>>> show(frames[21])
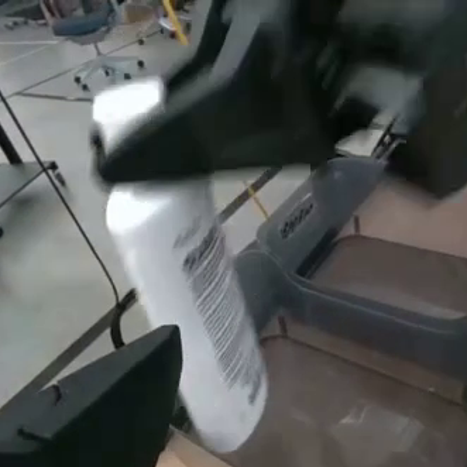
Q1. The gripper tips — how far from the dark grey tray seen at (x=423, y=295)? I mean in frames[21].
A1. 11.4 inches

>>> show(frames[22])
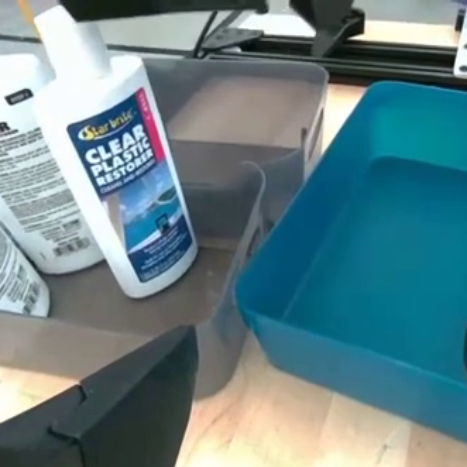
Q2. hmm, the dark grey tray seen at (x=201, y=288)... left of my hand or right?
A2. left

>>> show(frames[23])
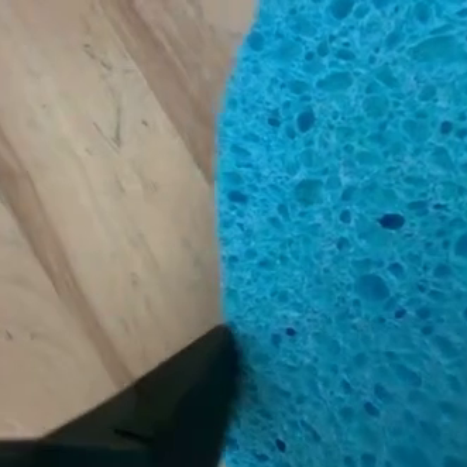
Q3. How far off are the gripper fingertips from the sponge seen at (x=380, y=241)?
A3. 1.7 inches

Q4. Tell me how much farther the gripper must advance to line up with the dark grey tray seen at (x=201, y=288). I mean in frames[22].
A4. 8.0 inches

